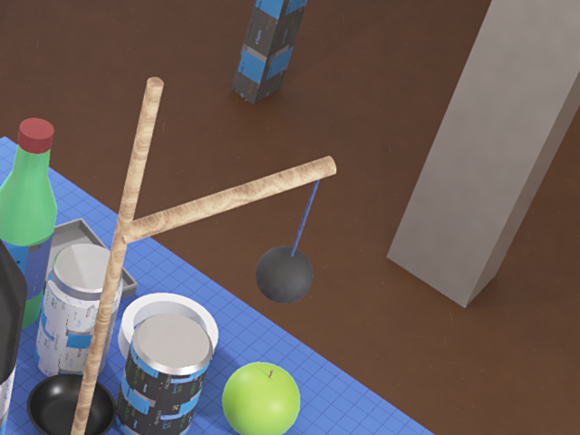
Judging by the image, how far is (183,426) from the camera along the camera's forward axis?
45.97 inches

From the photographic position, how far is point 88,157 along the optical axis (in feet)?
8.172

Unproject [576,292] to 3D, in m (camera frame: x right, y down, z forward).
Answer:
(0.587, 0.153, 2.559)

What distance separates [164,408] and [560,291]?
61.54 inches

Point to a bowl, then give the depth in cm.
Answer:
(61, 405), 117.7 cm

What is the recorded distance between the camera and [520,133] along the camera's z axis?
7.175ft

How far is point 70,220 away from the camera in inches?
54.14

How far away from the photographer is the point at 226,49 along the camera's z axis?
2.906 m

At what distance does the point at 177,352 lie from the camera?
111.8cm

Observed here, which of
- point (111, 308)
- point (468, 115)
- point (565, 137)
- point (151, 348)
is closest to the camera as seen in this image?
point (111, 308)

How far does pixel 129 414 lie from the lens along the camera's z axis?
115.3cm

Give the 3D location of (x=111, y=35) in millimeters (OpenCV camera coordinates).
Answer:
(-405, -411, 2829)

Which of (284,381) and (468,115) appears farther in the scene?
(468,115)

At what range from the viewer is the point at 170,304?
129.0cm

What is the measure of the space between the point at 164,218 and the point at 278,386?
1.195 ft

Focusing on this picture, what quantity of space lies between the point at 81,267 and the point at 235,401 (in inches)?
7.51

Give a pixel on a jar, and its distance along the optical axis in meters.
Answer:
[73, 310], 1.132 meters

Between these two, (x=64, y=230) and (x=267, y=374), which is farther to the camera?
(x=64, y=230)

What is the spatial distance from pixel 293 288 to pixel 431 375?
4.494ft
